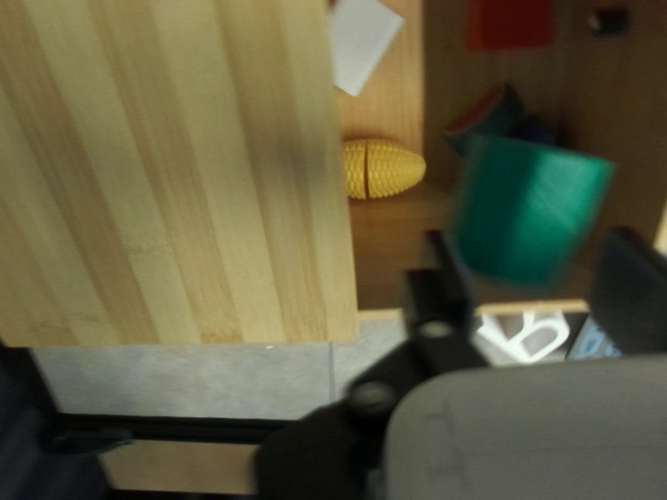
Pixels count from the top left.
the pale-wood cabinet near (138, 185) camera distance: 21.2 centimeters.
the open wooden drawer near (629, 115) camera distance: 23.9 centimeters.
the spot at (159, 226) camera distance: 22.2 centimeters.
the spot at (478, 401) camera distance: 7.9 centimeters.
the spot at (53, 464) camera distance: 72.8 centimeters.
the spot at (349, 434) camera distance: 10.0 centimeters.
